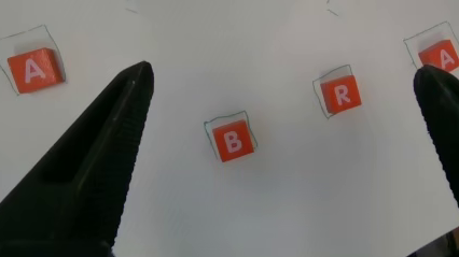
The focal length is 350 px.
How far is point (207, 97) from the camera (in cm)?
31.4
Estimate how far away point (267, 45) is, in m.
0.325
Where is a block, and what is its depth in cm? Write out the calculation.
Location: (37, 73)
Edge pixels: (29, 52), (41, 89)
Span in pixels = √((41 - 29)² + (89 - 52)²) = 39 px
Real span ≈ 3.0 cm
Depth = focal length × real span / span in pixels = 350 × 3.0 / 39 = 26.9 cm
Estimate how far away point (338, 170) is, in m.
0.338
